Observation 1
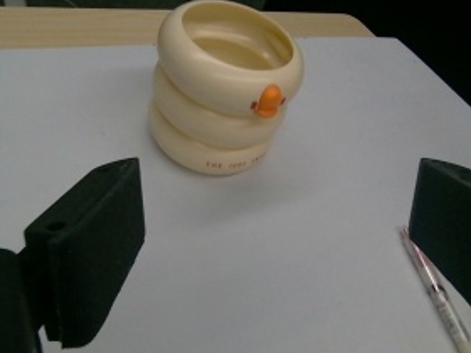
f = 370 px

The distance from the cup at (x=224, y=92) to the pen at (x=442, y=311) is 229 millimetres.
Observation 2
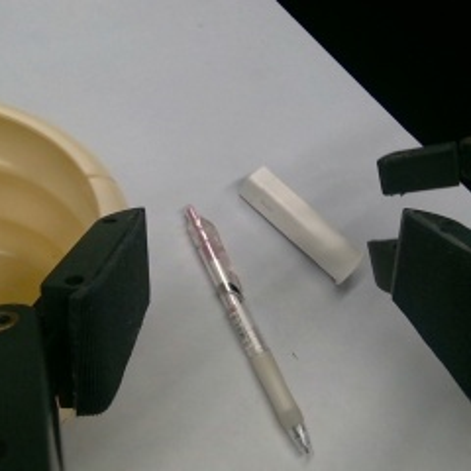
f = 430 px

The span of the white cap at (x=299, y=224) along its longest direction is 88 millimetres.
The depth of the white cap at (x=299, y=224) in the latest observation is 267 millimetres.
